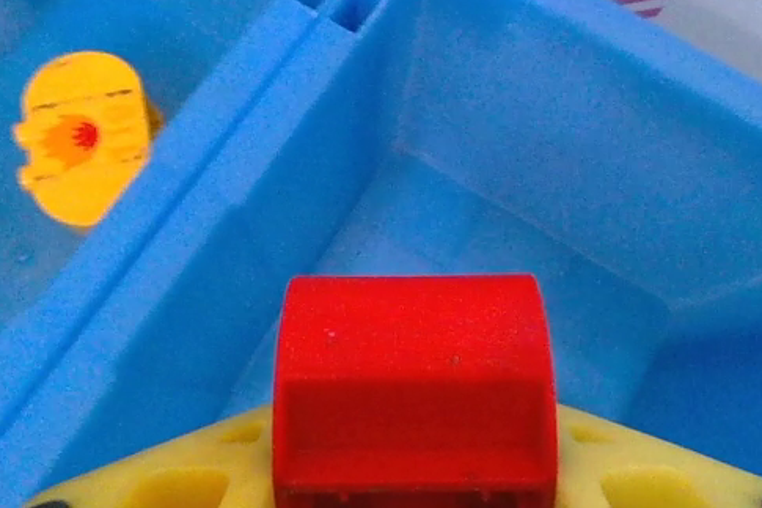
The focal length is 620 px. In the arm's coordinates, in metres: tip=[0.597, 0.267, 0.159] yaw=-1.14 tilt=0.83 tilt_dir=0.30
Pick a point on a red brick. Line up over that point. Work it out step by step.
Red brick: at (415, 408)
Where the gripper would land: (414, 437)
Error right in the image ≈ -0.003 m
Error up in the image ≈ 0.003 m
Image right, in the arm's axes = (cos(yaw), sin(yaw)) = (cos(-1.14), sin(-1.14)) = (0.418, -0.909)
Image up, in the arm's axes = (-sin(yaw), cos(yaw)) = (0.909, 0.418)
Move = error right × image right + error up × image up = -0.003 × (0.418, -0.909) + 0.003 × (0.909, 0.418) = (0.001, 0.004) m
New position = tip + move = (0.597, 0.267) + (0.001, 0.004) = (0.598, 0.271) m
Distance to move = √(0.001² + 0.004²) = 0.004 m
Already lined up (within 0.02 m)? 0.004 < 0.02, so yes
